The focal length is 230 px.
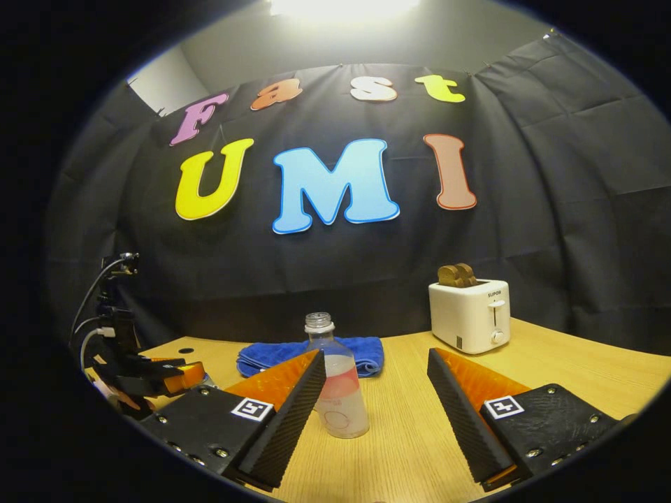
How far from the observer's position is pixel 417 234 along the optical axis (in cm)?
60.0

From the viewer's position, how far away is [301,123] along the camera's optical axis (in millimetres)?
693

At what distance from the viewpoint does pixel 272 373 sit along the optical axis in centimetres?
10.9

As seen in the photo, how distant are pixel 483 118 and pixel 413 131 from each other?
356mm

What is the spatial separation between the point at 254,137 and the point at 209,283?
1.959 ft

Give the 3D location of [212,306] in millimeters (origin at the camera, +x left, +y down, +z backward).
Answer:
(419, 197, -643)

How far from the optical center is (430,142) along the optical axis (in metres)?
0.63

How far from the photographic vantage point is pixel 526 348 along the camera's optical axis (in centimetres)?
29.4

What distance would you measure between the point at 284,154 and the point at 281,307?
0.55 meters

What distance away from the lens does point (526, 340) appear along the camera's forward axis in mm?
325

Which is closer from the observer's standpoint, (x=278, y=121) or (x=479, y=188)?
(x=479, y=188)

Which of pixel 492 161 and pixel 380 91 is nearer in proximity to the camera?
pixel 492 161

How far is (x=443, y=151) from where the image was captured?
626mm

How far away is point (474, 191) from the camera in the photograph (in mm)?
599

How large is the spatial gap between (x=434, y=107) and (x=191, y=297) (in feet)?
3.97

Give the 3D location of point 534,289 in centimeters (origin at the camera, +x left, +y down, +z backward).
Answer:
(-63.5, 14.0, -50.2)

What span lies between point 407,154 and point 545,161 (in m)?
0.54

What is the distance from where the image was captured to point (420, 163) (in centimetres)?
62.8

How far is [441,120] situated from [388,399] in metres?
0.98

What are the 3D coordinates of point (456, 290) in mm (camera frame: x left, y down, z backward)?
(-248, 93, -407)
